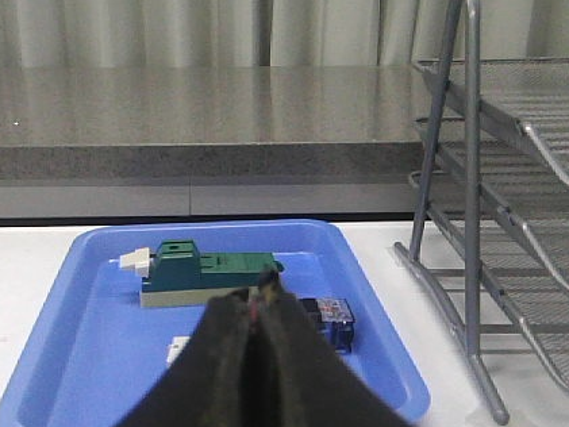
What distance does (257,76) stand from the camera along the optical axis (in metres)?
1.18

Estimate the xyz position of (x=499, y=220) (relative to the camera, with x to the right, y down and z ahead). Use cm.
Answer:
(13.9, 0.4, 44.1)

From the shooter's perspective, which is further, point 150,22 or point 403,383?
point 150,22

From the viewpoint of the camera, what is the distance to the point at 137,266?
55.0 centimetres

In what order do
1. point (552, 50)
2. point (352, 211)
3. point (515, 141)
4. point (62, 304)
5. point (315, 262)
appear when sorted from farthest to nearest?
point (552, 50), point (352, 211), point (315, 262), point (62, 304), point (515, 141)

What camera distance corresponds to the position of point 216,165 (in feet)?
2.40

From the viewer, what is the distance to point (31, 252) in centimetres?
67.3

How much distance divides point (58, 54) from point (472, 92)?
1044 mm

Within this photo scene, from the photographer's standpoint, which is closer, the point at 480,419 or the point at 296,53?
the point at 480,419

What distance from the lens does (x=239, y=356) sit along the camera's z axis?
0.10 m

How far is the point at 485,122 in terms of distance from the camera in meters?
0.46

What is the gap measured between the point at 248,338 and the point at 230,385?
22 millimetres

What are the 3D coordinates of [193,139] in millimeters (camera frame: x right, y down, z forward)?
(-102, -83, 742)

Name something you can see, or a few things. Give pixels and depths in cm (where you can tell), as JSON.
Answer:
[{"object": "blue tray", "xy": [60, 376], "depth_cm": 45.9}, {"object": "button", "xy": [329, 326]}]

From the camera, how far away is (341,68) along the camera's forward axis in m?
1.28

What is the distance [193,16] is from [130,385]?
3.138 ft

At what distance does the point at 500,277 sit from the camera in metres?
0.59

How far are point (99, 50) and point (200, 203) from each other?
2.153ft
